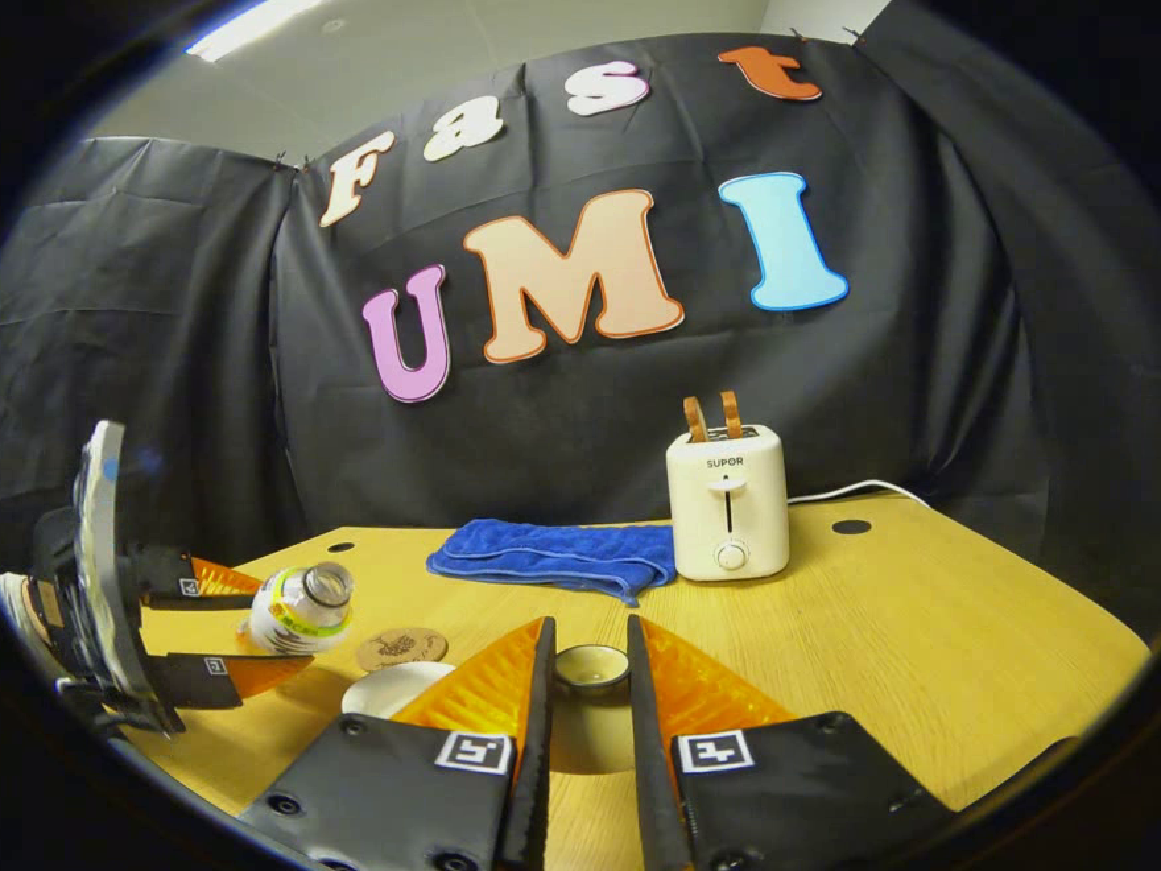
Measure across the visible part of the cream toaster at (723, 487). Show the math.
True size ~ 12.7 cm
Edges: (667, 492), (787, 482)
Apparent size = sqrt((787 - 667)**2 + (492 - 482)**2) = 120 px
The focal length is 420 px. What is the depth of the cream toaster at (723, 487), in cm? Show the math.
Distance = focal length * true size / apparent size = 420 * 12.7 / 120 = 44.5 cm
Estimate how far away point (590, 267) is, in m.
0.74
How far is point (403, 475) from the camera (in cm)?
89.9
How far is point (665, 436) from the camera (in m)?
0.75
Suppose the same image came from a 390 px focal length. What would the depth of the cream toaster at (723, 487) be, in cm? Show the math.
Distance = focal length * true size / apparent size = 390 * 12.7 / 120 = 41.3 cm
